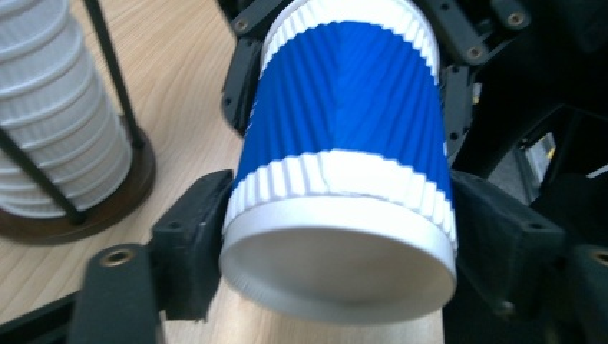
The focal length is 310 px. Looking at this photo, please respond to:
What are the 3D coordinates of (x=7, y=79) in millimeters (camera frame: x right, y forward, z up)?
(-115, 119, 36)

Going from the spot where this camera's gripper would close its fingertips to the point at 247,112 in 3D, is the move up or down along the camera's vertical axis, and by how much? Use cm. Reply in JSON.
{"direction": "up", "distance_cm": 3.2}

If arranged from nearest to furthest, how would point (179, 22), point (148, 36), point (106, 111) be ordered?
1. point (106, 111)
2. point (148, 36)
3. point (179, 22)

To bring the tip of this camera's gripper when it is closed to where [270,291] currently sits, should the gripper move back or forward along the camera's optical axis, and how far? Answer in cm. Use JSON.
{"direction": "back", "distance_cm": 3.6}

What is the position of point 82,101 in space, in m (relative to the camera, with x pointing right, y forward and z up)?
(-0.109, 0.152, 0.035)

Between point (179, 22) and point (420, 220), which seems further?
point (179, 22)

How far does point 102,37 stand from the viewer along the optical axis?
6.20 inches

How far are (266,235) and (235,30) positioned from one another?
103mm

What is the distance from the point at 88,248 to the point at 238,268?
0.167 meters

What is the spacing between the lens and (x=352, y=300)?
7.7 centimetres

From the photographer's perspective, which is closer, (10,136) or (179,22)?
(10,136)

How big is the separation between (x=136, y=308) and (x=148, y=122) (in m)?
0.236

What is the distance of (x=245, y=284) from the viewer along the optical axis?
2.98 inches

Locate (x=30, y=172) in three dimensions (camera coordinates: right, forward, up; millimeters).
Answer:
(-127, 143, 0)

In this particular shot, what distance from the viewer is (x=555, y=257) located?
0.215ft

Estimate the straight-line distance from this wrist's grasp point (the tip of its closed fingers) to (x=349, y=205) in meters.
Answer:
0.056

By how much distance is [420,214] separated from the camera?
0.061 m

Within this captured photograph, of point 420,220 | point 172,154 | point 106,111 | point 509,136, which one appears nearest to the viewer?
point 420,220

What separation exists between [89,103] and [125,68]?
0.508 ft

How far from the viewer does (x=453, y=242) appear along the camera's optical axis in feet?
0.216

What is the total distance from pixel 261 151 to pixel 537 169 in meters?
1.652

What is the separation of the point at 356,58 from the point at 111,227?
0.641 ft

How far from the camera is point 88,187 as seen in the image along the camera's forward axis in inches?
7.07

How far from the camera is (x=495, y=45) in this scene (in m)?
0.126

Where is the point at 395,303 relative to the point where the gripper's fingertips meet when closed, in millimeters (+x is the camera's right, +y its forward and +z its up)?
(12, -39, -24)

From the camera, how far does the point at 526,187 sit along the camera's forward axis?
1.287m

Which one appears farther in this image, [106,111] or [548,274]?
[106,111]
